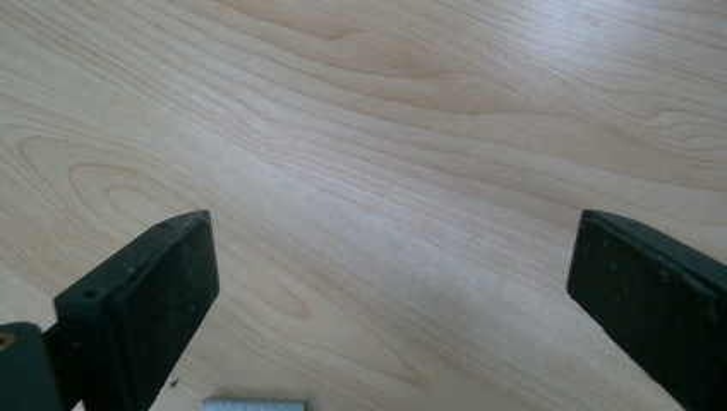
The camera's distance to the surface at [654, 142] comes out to 6.6 in.
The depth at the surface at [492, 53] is 7.3 in.
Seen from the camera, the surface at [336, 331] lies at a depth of 5.6 in.
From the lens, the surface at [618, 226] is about 3.1 in away.
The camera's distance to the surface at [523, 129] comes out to 6.7 in.
